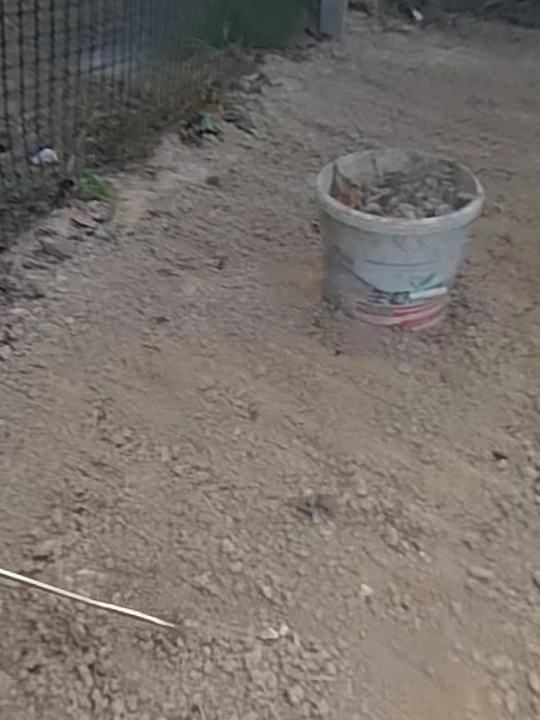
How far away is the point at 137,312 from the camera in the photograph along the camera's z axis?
3.382 ft

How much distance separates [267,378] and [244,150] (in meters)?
0.99

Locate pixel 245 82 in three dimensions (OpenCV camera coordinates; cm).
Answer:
(-8.7, -98.7, 211.4)

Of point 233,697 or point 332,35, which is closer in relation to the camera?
point 233,697

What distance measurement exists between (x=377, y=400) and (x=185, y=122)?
1.15 meters

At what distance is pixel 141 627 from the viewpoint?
59.6 cm

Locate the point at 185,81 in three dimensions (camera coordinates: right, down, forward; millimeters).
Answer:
(-242, -797, 1704)

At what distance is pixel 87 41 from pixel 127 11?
4.11 inches

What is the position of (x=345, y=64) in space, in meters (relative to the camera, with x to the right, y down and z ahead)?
(0.290, -1.137, 2.288)

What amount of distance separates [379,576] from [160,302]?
61.2 centimetres

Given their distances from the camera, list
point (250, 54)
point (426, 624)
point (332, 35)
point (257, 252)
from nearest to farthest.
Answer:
point (426, 624) < point (257, 252) < point (250, 54) < point (332, 35)

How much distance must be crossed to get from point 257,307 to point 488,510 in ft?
1.79

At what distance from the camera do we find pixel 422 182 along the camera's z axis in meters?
0.95

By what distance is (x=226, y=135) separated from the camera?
5.589ft

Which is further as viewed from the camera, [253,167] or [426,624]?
[253,167]

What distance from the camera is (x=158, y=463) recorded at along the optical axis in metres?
0.78

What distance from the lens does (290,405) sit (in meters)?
0.87

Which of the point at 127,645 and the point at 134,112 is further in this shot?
the point at 134,112

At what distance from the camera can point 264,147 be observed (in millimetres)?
1696

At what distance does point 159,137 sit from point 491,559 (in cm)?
140.6

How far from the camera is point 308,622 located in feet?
2.08

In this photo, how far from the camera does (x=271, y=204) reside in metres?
1.45

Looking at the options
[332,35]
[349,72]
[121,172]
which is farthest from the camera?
[332,35]
